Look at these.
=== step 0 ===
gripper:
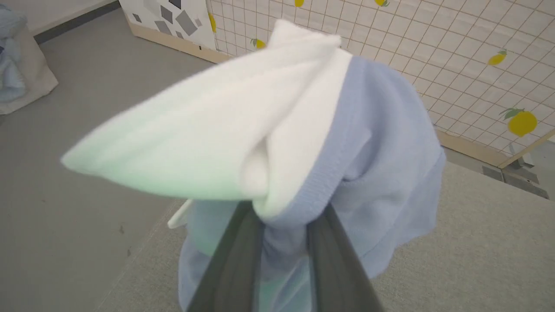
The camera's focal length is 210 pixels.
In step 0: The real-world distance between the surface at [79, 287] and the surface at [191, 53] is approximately 984 mm.
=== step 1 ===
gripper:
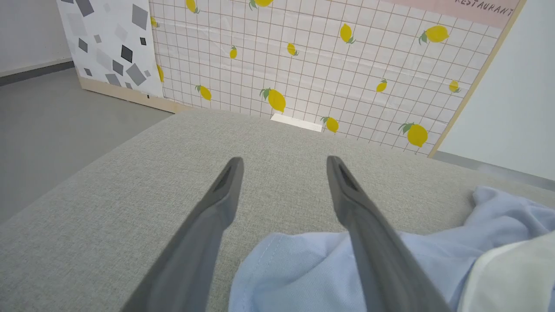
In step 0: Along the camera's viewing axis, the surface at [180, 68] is 997 mm out.
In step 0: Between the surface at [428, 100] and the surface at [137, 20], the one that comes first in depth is the surface at [428, 100].
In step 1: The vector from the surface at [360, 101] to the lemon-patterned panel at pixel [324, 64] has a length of 197 mm.
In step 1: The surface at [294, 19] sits 725 mm from the camera.
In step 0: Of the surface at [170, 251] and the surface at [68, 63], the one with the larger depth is the surface at [68, 63].
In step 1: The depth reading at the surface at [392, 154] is 371 mm.
